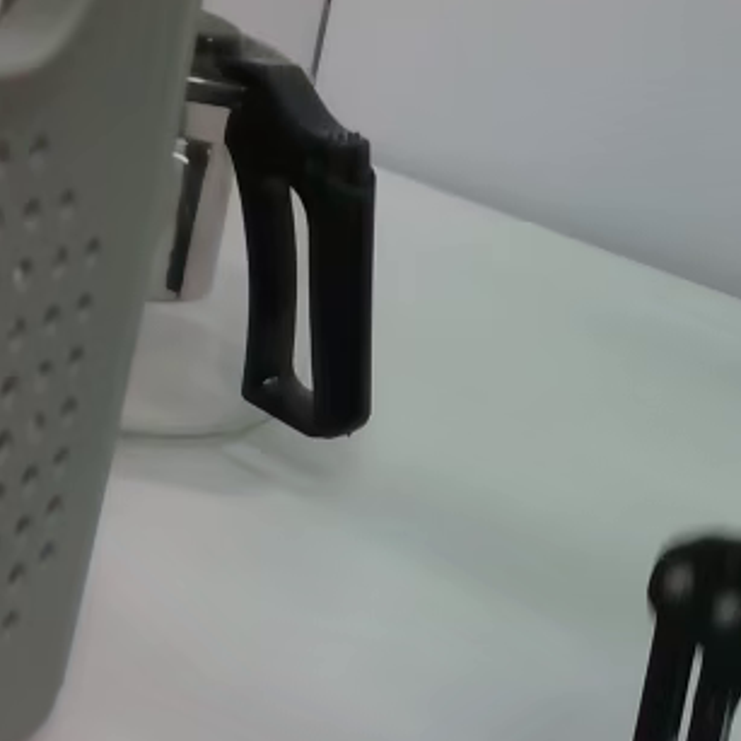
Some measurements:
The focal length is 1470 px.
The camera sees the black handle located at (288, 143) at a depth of 0.424 metres.
